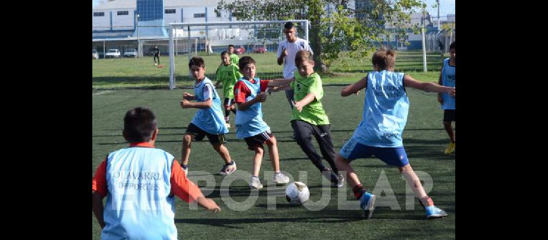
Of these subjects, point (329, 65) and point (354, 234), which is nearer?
point (354, 234)

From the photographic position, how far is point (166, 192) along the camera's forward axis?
423 centimetres

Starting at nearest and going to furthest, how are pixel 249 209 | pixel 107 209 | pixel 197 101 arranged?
1. pixel 107 209
2. pixel 249 209
3. pixel 197 101

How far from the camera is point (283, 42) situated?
41.2 ft

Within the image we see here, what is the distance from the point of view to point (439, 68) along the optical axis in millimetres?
36875

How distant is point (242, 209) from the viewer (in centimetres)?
727

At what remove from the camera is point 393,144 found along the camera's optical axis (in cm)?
657

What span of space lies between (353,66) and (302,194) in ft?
114

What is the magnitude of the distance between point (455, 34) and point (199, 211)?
301 cm

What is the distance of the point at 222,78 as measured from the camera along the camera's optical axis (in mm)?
15742

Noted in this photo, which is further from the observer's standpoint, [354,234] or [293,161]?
[293,161]

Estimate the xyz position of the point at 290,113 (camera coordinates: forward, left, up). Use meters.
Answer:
(17.09, -0.40, 0.16)

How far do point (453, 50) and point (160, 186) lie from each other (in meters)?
7.23

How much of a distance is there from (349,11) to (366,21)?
104 centimetres

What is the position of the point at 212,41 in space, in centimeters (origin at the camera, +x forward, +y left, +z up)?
(3222, 278, 356)

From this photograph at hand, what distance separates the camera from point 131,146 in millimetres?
4250

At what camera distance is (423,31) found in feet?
110

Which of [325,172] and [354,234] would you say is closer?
[354,234]

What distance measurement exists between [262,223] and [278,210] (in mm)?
590

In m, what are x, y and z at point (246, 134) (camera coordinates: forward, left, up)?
(8.42, 0.32, -0.17)

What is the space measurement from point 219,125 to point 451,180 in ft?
9.55

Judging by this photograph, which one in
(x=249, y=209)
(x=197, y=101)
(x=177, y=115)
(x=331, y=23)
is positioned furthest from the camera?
(x=331, y=23)

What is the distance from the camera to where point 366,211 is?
670 centimetres
